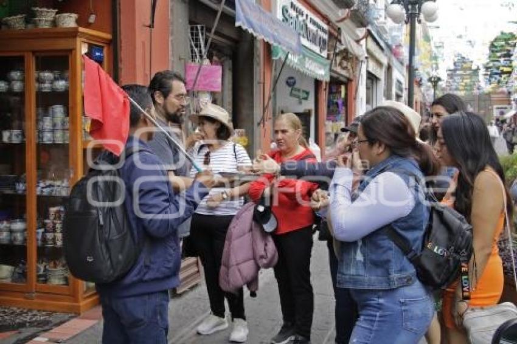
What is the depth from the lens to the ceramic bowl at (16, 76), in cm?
521.5
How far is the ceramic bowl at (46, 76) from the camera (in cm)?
514.8
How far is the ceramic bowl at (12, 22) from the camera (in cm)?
514.5
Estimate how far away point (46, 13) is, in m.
5.09
